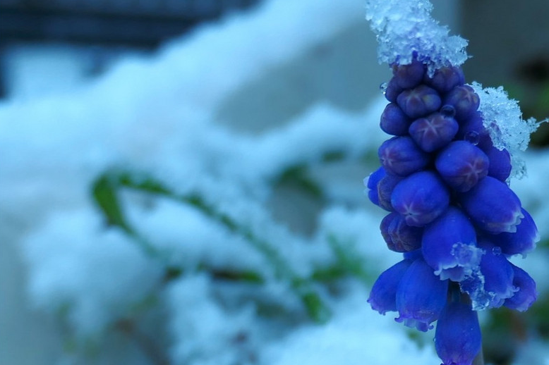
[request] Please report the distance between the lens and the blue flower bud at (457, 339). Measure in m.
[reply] 0.121 m
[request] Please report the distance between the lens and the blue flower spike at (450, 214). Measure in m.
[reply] 0.121 m
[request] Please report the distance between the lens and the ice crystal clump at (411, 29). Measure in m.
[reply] 0.112 m
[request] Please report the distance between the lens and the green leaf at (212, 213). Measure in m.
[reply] 0.197 m
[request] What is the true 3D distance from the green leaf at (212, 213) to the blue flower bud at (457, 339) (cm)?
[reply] 8.9 cm
